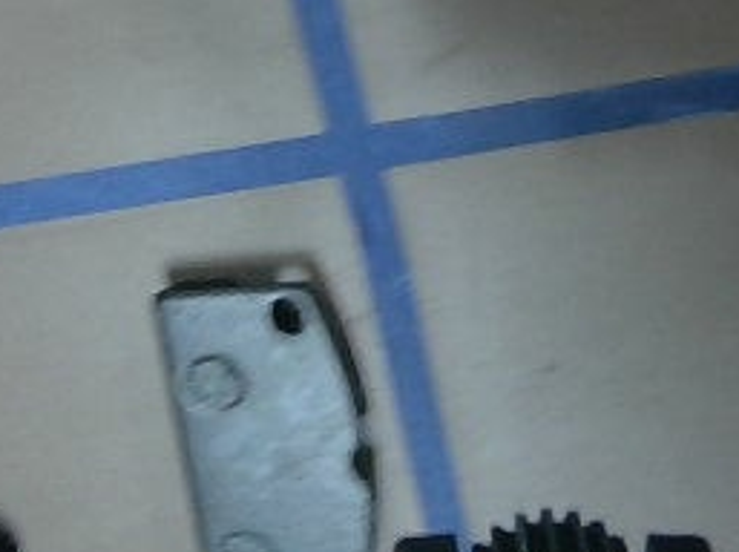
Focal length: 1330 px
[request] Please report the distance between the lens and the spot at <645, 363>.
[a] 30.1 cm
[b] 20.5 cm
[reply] a
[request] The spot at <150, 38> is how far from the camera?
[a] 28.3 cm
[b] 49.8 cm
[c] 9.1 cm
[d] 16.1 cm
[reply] a
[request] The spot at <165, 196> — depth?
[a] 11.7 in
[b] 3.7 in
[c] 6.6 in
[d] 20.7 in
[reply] a
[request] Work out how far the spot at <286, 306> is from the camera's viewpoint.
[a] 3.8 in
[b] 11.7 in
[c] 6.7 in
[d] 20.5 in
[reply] b
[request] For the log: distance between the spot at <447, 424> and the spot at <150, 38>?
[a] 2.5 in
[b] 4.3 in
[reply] b
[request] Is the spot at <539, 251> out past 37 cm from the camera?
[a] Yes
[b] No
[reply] b
